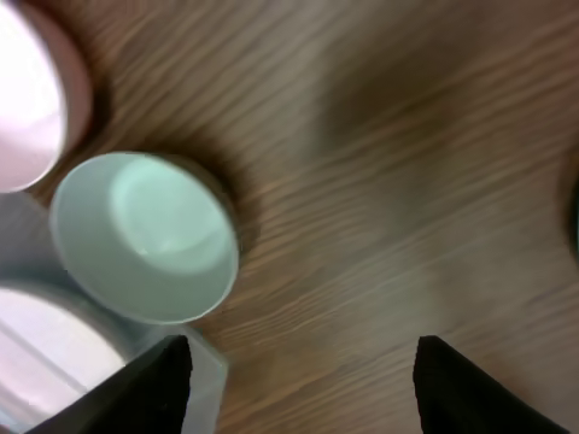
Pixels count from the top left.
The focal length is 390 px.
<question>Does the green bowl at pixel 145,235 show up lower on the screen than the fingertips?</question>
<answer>No.</answer>
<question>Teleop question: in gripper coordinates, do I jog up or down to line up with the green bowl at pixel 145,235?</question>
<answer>It's down.</answer>
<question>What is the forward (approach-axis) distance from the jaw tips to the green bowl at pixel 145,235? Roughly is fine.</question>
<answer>About 0.19 m along the axis.</answer>
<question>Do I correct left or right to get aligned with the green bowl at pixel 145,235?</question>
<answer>Hmm, left.</answer>
